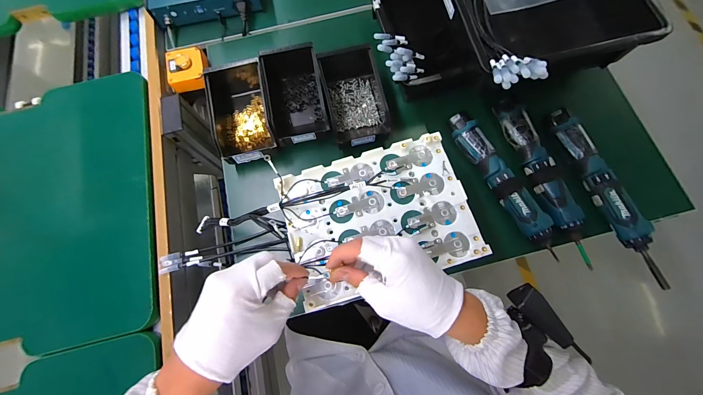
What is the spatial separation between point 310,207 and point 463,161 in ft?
1.034

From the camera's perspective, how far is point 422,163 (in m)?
0.409

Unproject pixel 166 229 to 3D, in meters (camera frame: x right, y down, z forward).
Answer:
(-0.317, 0.055, 0.510)

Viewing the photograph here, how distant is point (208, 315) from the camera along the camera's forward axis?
0.263 metres

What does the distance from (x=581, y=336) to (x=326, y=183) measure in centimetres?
175.0

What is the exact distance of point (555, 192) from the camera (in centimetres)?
50.2

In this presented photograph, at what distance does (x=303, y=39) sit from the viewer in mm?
637

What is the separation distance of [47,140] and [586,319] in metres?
2.084

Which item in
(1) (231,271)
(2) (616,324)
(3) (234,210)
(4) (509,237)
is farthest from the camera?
(2) (616,324)

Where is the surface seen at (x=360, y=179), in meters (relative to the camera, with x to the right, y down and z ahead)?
(0.012, -0.024, 0.402)

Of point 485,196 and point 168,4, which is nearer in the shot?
point 485,196

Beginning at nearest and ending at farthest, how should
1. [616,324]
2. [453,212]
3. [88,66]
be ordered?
[453,212] < [88,66] < [616,324]

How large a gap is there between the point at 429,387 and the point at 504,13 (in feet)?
2.041

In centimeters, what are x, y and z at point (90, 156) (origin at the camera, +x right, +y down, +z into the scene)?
(-56.0, -8.7, 63.9)

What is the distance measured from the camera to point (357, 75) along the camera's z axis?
0.612m

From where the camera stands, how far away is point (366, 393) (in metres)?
0.453

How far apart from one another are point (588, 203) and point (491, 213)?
16.8cm

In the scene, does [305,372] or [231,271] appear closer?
[231,271]

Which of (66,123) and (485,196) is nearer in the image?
(485,196)

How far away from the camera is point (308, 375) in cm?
59.5

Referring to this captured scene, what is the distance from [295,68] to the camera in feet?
2.026

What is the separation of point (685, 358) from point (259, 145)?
2.107 metres

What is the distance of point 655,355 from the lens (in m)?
1.425
